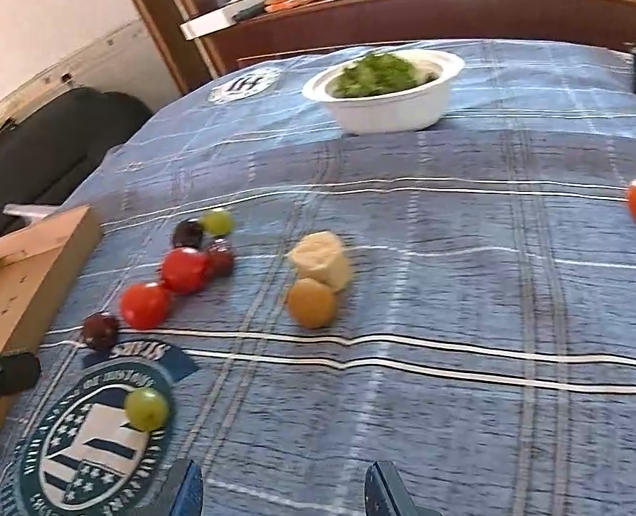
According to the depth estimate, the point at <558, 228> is 0.244 m from the camera.
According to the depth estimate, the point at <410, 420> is 0.174 m from the camera.
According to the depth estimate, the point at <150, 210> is 0.432 m from the camera.
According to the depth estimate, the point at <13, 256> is 0.453 m from the camera.
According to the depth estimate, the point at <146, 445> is 0.202 m from the camera.
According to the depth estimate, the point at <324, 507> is 0.152 m from the camera.
